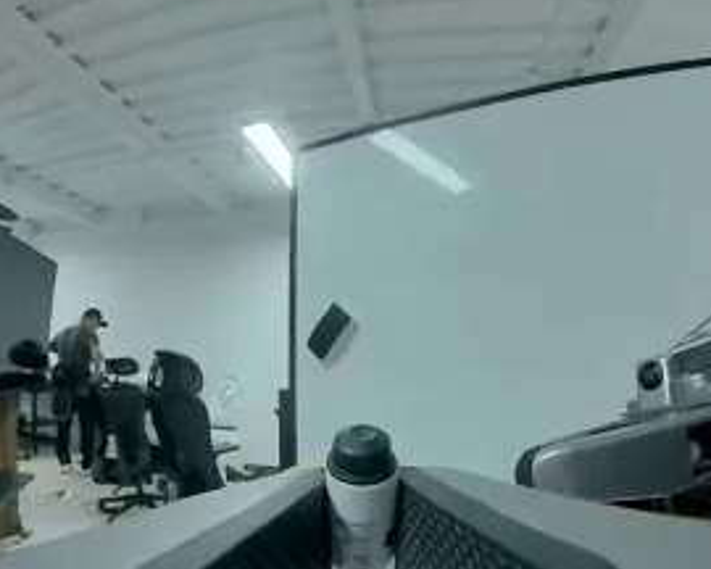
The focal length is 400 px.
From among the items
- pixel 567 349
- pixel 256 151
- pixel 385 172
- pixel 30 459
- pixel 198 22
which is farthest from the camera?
pixel 30 459

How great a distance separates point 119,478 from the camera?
233.9 centimetres

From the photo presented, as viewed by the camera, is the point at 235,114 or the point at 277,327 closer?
the point at 235,114

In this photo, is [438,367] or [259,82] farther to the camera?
[259,82]

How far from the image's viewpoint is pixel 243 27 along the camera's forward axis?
1.902 m

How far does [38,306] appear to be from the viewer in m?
1.811

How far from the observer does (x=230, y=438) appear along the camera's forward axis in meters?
3.714

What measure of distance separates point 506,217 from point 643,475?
0.619 meters

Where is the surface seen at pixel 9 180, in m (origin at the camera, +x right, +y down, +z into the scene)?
(-3.404, -0.976, 3.114)

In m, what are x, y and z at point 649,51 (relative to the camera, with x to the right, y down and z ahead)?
(1.876, -1.476, 1.935)

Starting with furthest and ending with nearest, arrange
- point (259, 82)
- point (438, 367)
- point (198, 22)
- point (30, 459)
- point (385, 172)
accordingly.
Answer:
1. point (30, 459)
2. point (259, 82)
3. point (198, 22)
4. point (385, 172)
5. point (438, 367)

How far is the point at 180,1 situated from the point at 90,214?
3.475m

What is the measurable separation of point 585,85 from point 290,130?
2676 mm

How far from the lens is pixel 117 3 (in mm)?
1608

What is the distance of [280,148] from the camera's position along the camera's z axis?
2461 millimetres

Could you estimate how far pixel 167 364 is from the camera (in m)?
1.422

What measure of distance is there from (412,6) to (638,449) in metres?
2.262

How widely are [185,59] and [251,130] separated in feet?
2.041

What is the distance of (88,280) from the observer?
4.218m

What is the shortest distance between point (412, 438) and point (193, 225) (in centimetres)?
406.6

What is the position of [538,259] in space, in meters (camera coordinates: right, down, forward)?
(0.325, -0.043, 0.663)

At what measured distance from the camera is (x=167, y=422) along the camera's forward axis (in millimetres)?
1440
